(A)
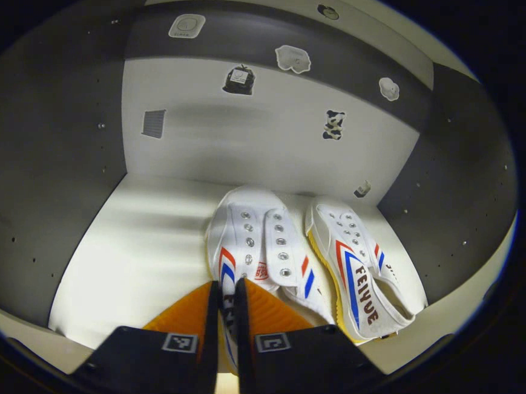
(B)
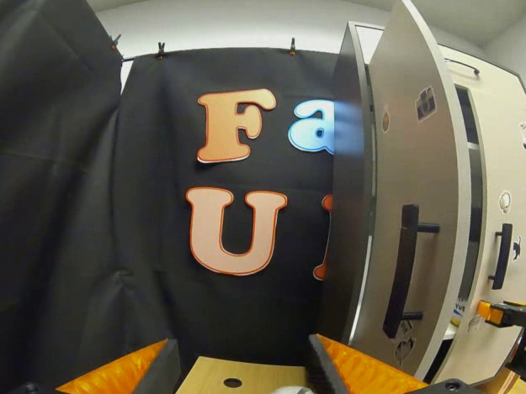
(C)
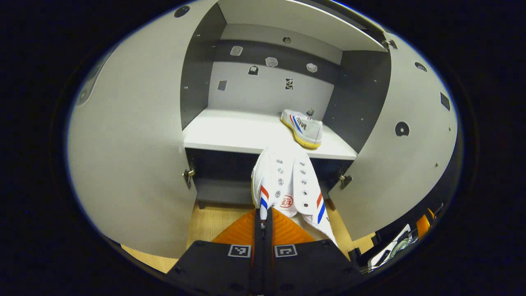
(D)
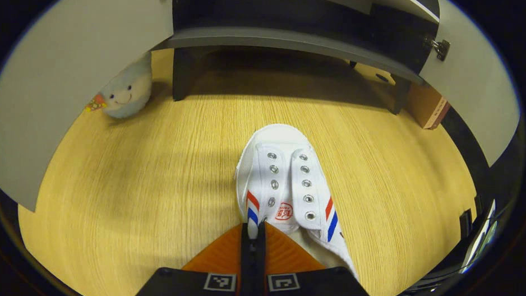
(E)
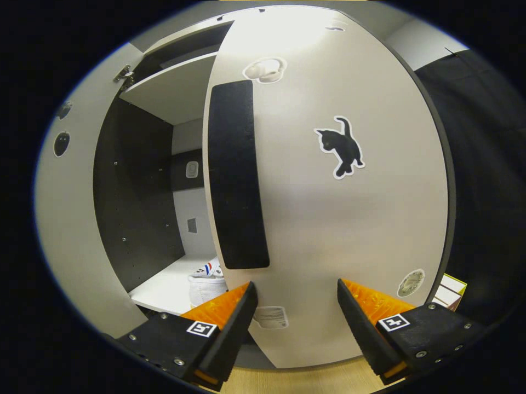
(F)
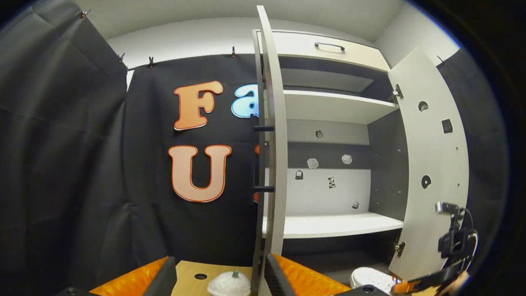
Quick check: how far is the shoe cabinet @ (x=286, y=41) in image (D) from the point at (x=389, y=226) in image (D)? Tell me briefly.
Estimated: 32.6 centimeters.

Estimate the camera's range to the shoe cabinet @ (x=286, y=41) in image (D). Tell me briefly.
Close to 19.9 centimeters.

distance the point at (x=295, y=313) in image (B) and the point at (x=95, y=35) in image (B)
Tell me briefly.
Just about 124.6 centimeters.

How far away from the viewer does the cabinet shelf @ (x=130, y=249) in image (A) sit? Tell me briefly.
15.2 centimeters, roughly.

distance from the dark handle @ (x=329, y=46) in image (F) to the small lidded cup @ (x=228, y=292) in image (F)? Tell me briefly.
I get 102.8 centimeters.

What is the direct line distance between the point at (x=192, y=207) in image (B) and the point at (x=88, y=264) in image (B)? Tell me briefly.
38.1 centimeters or so.

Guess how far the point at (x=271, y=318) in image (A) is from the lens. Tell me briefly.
The point at (x=271, y=318) in image (A) sits about 8.4 centimeters away.

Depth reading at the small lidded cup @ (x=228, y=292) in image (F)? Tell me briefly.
Roughly 41.8 centimeters.

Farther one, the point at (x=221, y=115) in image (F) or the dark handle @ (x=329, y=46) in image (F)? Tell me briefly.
The point at (x=221, y=115) in image (F), by depth.

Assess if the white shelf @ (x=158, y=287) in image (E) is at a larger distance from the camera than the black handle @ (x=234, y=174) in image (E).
yes

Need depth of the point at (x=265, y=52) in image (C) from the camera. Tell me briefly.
32.1 centimeters or so.

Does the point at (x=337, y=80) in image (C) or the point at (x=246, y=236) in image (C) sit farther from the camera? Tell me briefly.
The point at (x=337, y=80) in image (C) lies farther out.

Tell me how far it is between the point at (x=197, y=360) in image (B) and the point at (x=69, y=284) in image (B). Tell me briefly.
Close to 54.1 centimeters.

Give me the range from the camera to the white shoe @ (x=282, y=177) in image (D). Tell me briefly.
Somewhere near 15.9 centimeters.

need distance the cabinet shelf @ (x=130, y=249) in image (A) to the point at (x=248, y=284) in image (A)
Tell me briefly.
approx 12.5 centimeters

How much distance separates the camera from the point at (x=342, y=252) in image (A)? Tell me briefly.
About 18.7 centimeters from the camera.

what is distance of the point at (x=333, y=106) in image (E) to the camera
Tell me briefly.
Roughly 12.9 centimeters.

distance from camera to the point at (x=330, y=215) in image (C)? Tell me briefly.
Estimated at 41.1 centimeters.

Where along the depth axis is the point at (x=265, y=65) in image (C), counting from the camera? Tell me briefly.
Looks like 35.2 centimeters.

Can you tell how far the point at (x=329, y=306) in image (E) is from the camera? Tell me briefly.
That's 13.6 centimeters.

